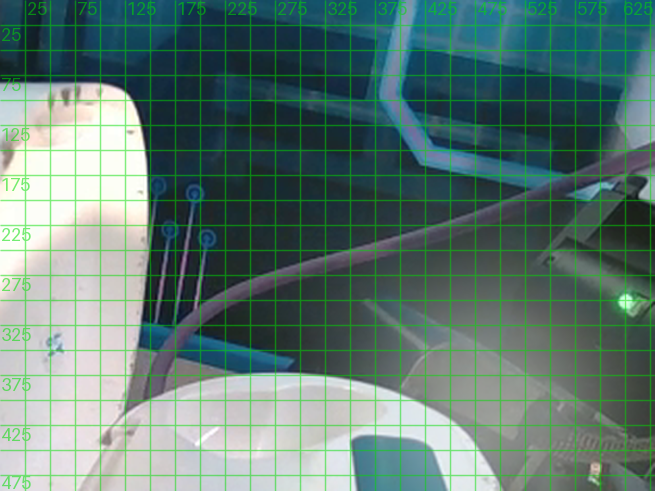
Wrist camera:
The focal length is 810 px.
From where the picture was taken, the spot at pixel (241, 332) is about 77.2 cm away.
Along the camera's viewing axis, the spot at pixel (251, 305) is 76.4 cm out.
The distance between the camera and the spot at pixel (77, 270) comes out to 8.7 cm.
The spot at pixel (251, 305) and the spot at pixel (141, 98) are 21.7 cm apart.
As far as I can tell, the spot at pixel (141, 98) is 72.7 cm from the camera.
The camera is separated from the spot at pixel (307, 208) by 73.3 cm.
